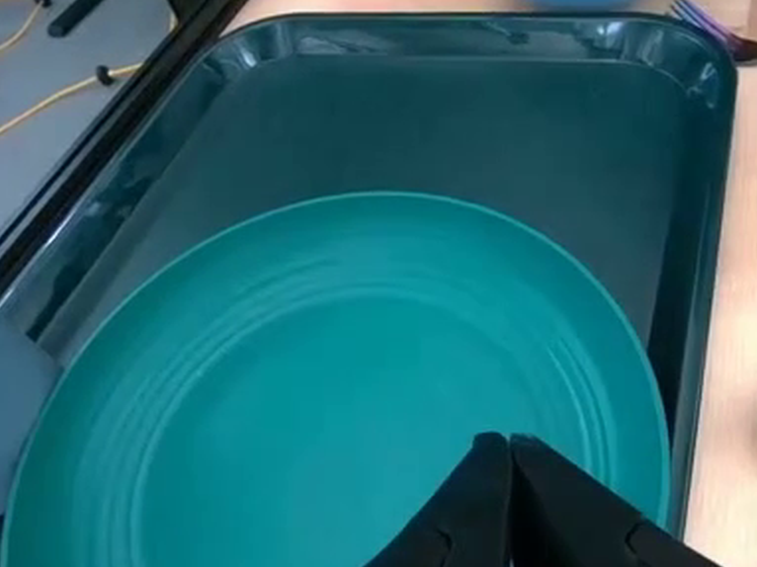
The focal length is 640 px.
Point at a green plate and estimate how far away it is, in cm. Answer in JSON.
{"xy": [376, 326], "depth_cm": 30.9}
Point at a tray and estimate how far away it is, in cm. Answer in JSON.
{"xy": [548, 117], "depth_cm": 38.8}
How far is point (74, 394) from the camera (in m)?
0.284
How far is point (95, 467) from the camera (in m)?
0.279
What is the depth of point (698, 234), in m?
0.311
